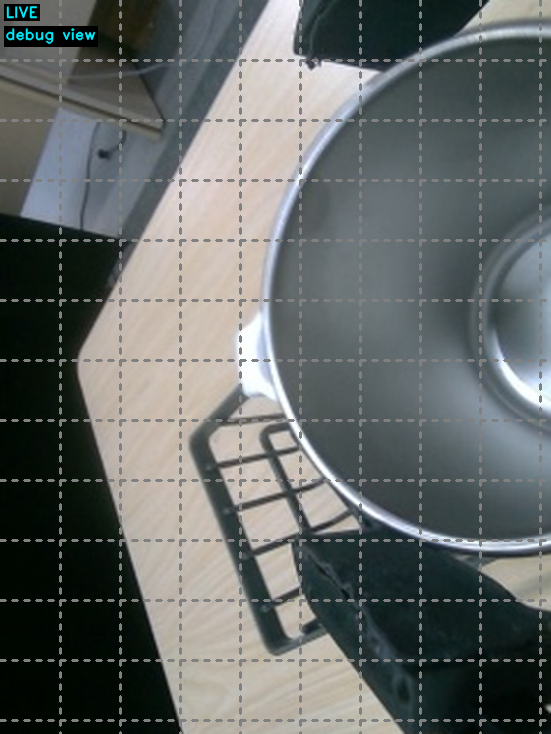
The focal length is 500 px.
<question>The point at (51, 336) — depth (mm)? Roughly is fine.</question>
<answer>Its depth is about 1160 millimeters.</answer>
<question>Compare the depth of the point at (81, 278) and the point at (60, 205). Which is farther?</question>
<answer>Looks like the point at (60, 205).</answer>
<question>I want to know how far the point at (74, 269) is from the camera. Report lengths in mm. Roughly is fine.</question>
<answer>The depth is 1351 millimeters.</answer>
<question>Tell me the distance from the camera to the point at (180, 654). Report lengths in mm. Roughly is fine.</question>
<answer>The point at (180, 654) sits about 421 millimeters away.</answer>
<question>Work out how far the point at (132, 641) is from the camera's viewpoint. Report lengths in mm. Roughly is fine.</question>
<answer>Approximately 822 millimeters.</answer>
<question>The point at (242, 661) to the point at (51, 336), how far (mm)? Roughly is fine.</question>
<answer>About 983 millimeters, straight-line.</answer>
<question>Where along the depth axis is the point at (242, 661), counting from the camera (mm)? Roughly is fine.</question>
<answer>Roughly 362 millimeters.</answer>
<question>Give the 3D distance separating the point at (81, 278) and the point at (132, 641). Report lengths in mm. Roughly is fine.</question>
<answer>Straight line: 913 millimeters.</answer>
